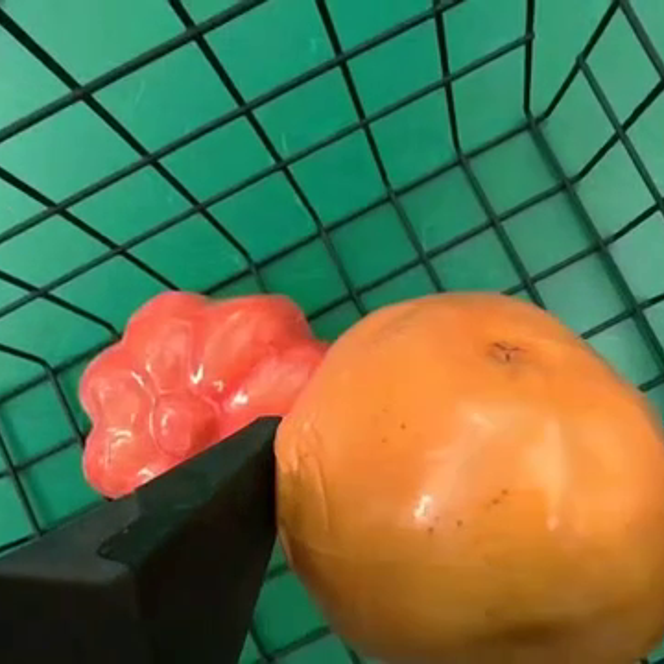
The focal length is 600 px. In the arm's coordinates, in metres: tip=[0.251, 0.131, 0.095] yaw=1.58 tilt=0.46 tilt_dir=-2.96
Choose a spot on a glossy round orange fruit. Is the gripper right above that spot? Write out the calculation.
Glossy round orange fruit: pixel (486, 484)
Spot straight below the gripper: (457, 442)
Error right in the image ≈ 0.004 m
Error up in the image ≈ -0.003 m
Image right, in the arm's axes = (cos(yaw), sin(yaw)) = (cos(1.58), sin(1.58)) = (-0.009, 1.000)
Image up, in the arm's axes = (-sin(yaw), cos(yaw)) = (-1.000, -0.009)
Move = error right * image right + error up * image up = 0.004 * (-0.009, 1.000) + (-0.003) * (-1.000, -0.009) = (0.003, 0.004) m
New position = tip + move = (0.251, 0.131) + (0.003, 0.004) = (0.254, 0.135) m
Distance to move = sqrt(0.003^2 + 0.004^2) = 0.005 m
Lined up (within 0.02 m)? 0.005 < 0.02, so yes
